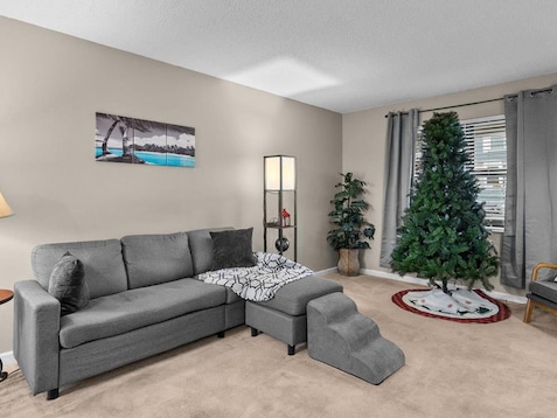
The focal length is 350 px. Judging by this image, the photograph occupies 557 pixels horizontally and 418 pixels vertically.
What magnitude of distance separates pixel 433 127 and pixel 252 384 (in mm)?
3273

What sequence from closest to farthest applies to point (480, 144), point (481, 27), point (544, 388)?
point (544, 388)
point (481, 27)
point (480, 144)

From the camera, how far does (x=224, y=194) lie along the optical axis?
14.0 ft

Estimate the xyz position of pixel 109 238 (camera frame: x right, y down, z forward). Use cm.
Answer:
(-157, 27, 329)

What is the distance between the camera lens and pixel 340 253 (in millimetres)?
5613

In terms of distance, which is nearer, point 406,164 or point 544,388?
point 544,388

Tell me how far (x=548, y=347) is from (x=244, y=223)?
323cm

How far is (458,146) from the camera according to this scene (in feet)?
13.0

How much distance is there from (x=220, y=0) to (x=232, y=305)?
8.08 ft

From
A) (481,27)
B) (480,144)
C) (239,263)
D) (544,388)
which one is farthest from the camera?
(480,144)

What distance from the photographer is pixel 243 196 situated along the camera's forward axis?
14.6 ft

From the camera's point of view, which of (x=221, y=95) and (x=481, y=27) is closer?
(x=481, y=27)

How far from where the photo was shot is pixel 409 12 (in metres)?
2.60

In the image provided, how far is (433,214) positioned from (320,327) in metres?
2.11

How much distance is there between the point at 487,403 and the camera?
2.20 metres

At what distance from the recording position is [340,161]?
5927 mm

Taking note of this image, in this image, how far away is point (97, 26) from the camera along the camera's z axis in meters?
2.82

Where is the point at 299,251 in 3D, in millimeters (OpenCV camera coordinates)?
(311, 626, 5248)

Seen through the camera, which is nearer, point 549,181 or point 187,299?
point 187,299

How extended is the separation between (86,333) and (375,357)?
195 centimetres

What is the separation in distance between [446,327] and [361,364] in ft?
4.77

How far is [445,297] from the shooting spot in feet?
13.4

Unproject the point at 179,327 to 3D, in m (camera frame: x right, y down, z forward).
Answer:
(-0.78, 0.93, 2.81)
